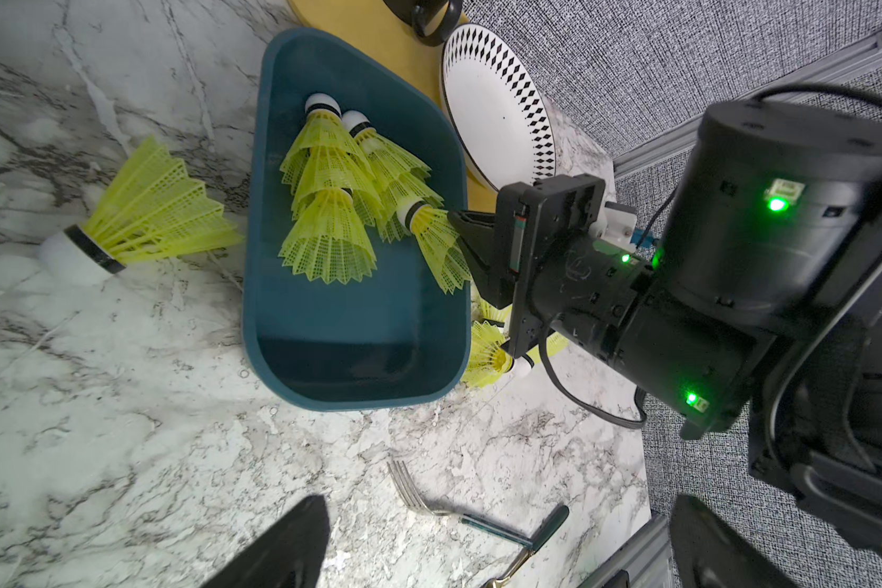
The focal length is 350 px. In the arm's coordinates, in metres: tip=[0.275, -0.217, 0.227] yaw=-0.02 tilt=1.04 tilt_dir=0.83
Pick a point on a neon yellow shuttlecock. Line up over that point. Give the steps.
Neon yellow shuttlecock: pixel (326, 251)
Where the gripper would land: (250, 447)
Error right in the picture ≈ 0.020 m
Error up in the picture ≈ 0.124 m
Picture right, in the arm's axes = (cos(yaw), sin(yaw)) = (cos(-0.02), sin(-0.02)) = (1.000, -0.020)
Picture up, in the arm's axes = (-sin(yaw), cos(yaw)) = (0.020, 1.000)
Move = error right × picture right + error up × picture up = 0.020 × (1.000, -0.020) + 0.124 × (0.020, 1.000) = (0.022, 0.124) m
New position = tip + move = (0.275, -0.217) + (0.022, 0.124) = (0.297, -0.093) m
Distance to move = √(0.022² + 0.124²) = 0.126 m
Lined up before the move (within 0.02 m)? 0.126 ≥ 0.02, so no
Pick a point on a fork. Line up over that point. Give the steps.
Fork: pixel (410, 495)
Where the gripper would land: (250, 447)
Error right in the picture ≈ 0.122 m
Error up in the picture ≈ -0.047 m
Picture right, in the arm's axes = (cos(yaw), sin(yaw)) = (cos(-0.02), sin(-0.02)) = (1.000, -0.020)
Picture up, in the arm's axes = (-sin(yaw), cos(yaw)) = (0.020, 1.000)
Move = error right × picture right + error up × picture up = 0.122 × (1.000, -0.020) + (-0.047) × (0.020, 1.000) = (0.121, -0.049) m
New position = tip + move = (0.275, -0.217) + (0.121, -0.049) = (0.396, -0.266) m
Distance to move = √(0.121² + (-0.049)²) = 0.131 m
Lined up before the move (within 0.02 m)? 0.131 ≥ 0.02, so no
